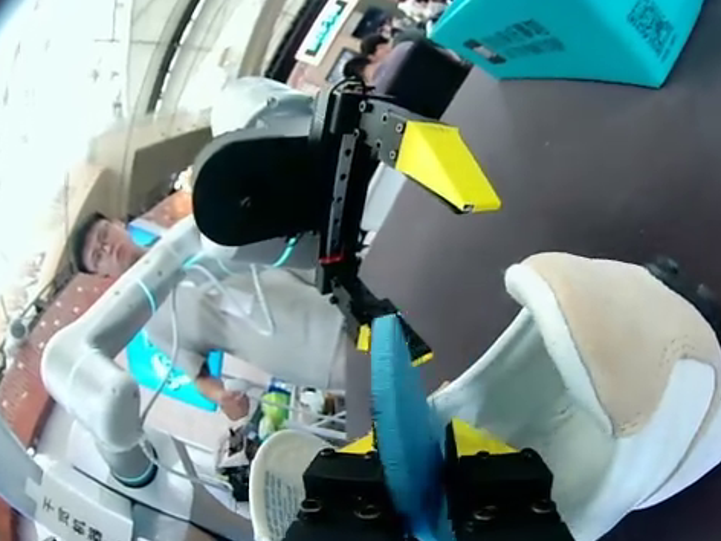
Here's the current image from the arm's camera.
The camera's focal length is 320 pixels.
The depth of pixel <228, 171> is 0.16m.
Of pixel <385, 433> and pixel <193, 130>, the one sitting further away is pixel <193, 130>.
Pixel <231, 448> is at a depth of 2.04m.
Straight-line distance, pixel <410, 281> to pixel <193, 130>: 6.95m.
Between pixel <410, 281> and pixel <287, 395>, the one more in the foreground is pixel <410, 281>.
The estimated depth of pixel <202, 118> from the camera is 5.71m.
The distance separating pixel <231, 448> and pixel <228, 171> is roughly 2.50m.
